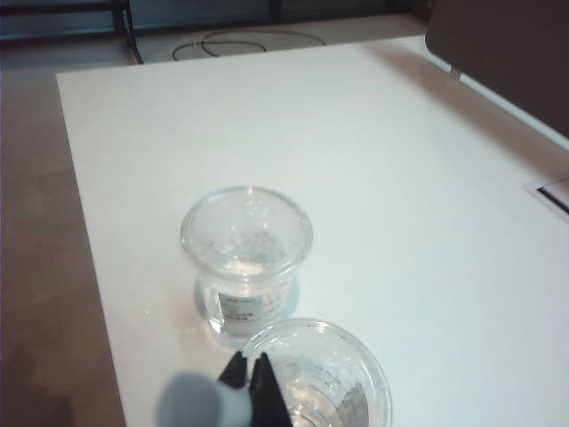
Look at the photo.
[INFO] small coffee cup pixel: column 342, row 374
[INFO] nearest pick (the spot at column 187, row 271, the spot at column 423, row 191): spot at column 187, row 271
[INFO] the spot at column 14, row 315 camera range (centimeters): 118.7
